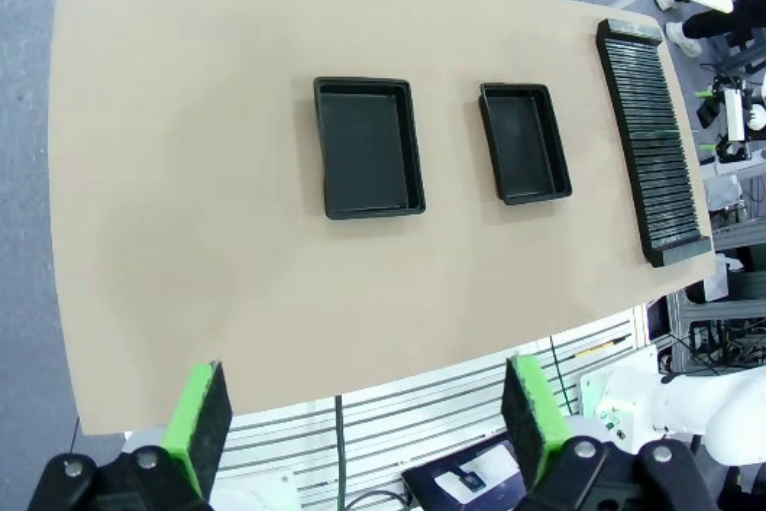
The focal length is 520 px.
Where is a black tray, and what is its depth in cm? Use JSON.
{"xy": [372, 180], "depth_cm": 70.4}
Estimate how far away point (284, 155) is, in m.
0.666
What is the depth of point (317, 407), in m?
0.765
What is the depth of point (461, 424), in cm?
84.6
